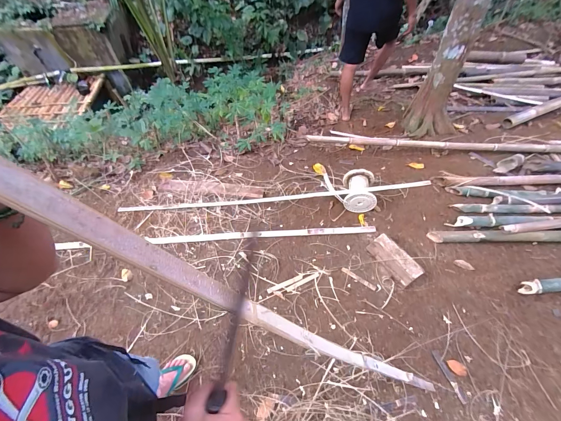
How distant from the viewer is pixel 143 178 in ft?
6.475

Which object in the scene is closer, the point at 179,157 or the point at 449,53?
the point at 449,53

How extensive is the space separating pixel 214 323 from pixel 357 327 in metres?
0.710

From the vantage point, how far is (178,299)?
4.712ft

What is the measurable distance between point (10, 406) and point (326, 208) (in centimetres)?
163.5

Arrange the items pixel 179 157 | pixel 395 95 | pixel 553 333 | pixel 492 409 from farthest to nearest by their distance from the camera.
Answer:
pixel 395 95, pixel 179 157, pixel 553 333, pixel 492 409

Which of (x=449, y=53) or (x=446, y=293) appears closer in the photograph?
(x=446, y=293)

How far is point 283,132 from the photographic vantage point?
2.241 m

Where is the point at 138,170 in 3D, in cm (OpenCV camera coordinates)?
(-103.5, -28.9, 200.7)

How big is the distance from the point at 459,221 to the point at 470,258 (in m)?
0.219

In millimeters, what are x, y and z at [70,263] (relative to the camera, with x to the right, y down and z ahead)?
(-1199, 304, 1569)

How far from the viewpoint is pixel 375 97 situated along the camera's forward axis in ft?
8.176

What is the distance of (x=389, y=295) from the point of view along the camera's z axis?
145.6cm

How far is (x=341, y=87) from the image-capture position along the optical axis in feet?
7.555

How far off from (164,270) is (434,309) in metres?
1.522

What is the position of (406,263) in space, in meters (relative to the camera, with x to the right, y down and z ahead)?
(0.661, 0.280, 1.446)

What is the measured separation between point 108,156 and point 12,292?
2.023m

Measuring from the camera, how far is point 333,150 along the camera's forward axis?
2133mm

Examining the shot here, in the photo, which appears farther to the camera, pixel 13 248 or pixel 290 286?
pixel 290 286

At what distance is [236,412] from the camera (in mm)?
362

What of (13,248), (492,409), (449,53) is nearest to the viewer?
(13,248)

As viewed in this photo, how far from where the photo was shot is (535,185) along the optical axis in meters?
1.813

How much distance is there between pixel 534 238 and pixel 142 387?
6.572 ft
